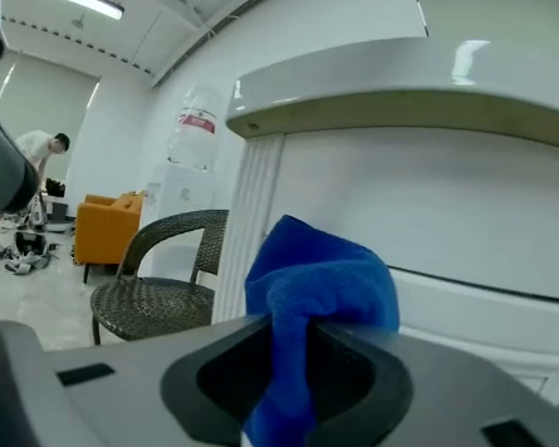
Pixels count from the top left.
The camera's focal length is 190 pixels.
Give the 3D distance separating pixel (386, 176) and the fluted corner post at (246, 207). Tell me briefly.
About 5 in apart.
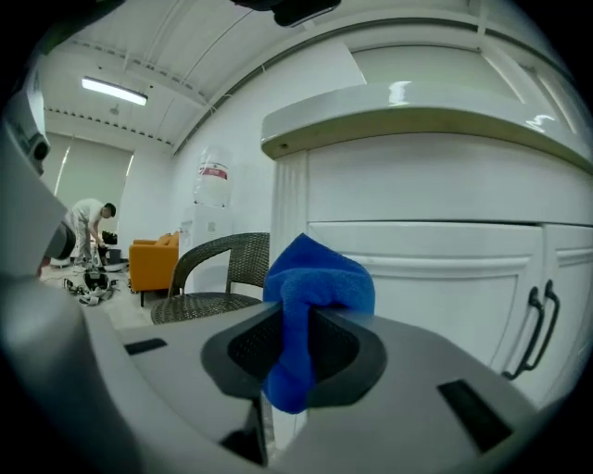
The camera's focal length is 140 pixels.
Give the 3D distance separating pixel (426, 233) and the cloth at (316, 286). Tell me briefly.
About 4 in apart.
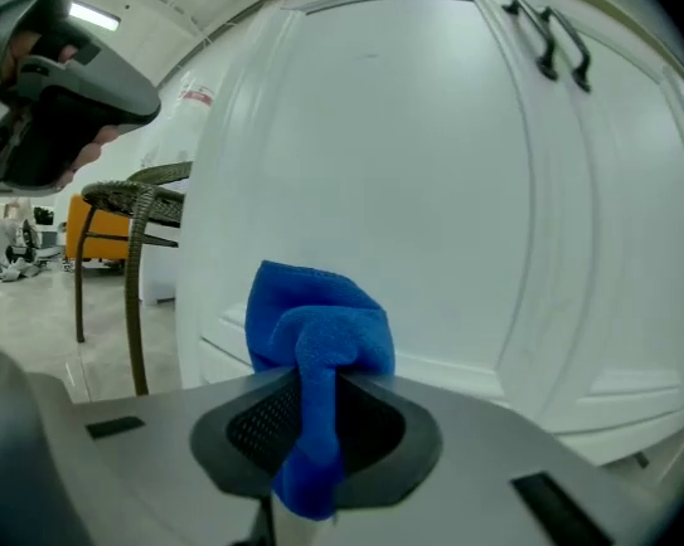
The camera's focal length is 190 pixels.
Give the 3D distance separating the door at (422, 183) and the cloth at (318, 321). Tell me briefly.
About 4 in apart.
